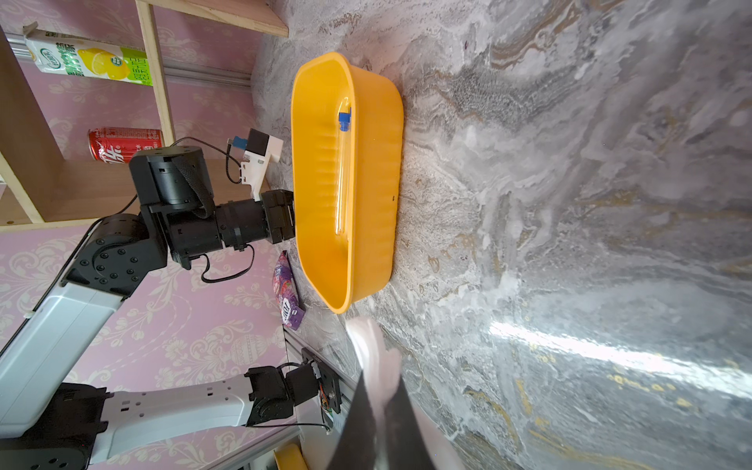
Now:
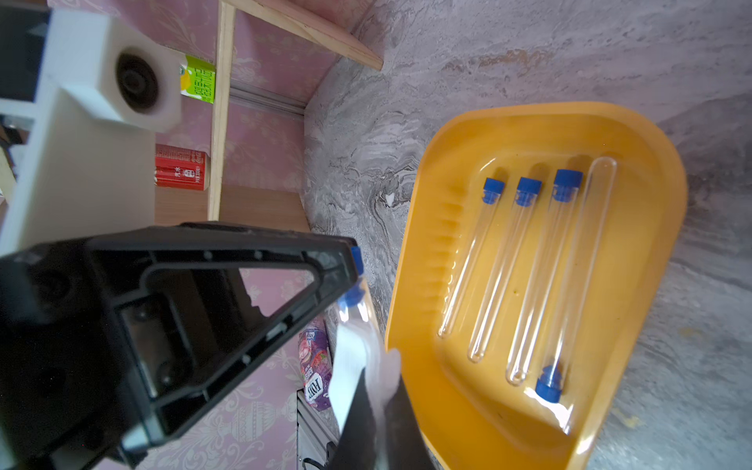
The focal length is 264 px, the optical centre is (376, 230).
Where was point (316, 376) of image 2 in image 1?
[285, 300]
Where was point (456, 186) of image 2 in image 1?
[326, 122]
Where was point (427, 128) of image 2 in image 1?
hidden
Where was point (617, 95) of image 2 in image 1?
[385, 42]
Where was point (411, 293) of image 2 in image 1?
[308, 205]
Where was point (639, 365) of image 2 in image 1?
[406, 209]
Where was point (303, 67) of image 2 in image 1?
[238, 40]
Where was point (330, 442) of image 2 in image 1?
[303, 347]
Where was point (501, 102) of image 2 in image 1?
[345, 54]
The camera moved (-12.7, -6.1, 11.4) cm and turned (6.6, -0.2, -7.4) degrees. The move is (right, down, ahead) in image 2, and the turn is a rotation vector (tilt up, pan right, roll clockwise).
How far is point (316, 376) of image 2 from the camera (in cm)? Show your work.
In image 1: (285, 300)
Lens distortion: small, but non-square pixels can throw off triangulation
Depth by eye: about 51.4 cm
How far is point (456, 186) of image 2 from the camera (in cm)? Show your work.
In image 1: (326, 122)
Lens distortion: small
With the camera's turn undone = (326, 122) rotated by (-6.6, 0.2, 7.4) degrees = (341, 151)
Parallax in x = 341 - 456 = -115 px
Pixels from centre = 341 - 376 = -35 px
Depth = (focal length * move right - pixels from centre * move ahead) / parallax = (264 * (-12.7) - (-35) * 11.4) / (-115) = (-3352.8 - (-399)) / (-115) = -2953.8 / (-115) = 25.7 cm
